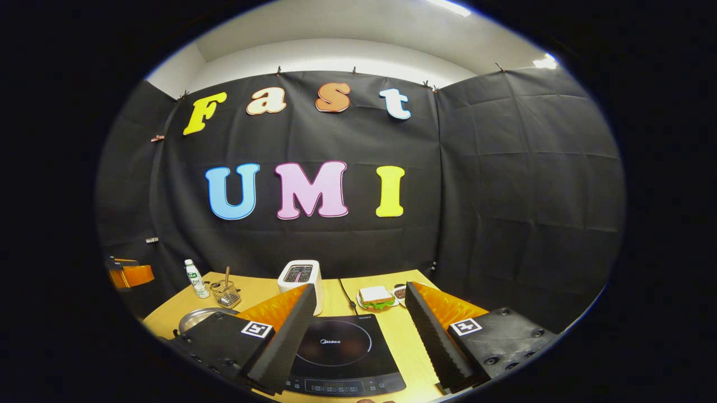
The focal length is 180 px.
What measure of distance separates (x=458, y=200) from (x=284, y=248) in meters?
1.002

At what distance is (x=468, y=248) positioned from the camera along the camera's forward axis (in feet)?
2.800

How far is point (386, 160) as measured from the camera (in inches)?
37.38

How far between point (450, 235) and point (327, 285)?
759 mm

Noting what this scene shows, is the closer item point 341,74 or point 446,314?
point 446,314

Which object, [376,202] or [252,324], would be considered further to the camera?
[376,202]

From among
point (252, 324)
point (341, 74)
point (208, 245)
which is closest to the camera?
point (252, 324)

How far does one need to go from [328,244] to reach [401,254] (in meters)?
0.436

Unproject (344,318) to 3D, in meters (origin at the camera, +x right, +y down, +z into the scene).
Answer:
(-0.044, 0.373, 0.435)

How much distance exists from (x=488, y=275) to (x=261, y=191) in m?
1.273

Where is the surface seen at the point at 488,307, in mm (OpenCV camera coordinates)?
(711, 630, 645)

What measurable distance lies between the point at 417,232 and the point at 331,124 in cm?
84.4

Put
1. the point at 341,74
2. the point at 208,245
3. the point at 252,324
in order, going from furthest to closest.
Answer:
the point at 341,74 → the point at 208,245 → the point at 252,324

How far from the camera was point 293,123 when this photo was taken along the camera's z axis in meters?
0.808

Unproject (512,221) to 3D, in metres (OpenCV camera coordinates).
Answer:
(0.717, 0.084, 0.616)

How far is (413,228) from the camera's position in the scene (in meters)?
1.027

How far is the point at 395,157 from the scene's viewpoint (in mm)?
961

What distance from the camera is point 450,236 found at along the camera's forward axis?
3.214ft

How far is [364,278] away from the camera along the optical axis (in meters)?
0.789

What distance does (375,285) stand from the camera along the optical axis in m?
0.715

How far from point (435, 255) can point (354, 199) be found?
2.269ft

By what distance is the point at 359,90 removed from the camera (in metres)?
0.868

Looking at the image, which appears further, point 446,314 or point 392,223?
point 392,223
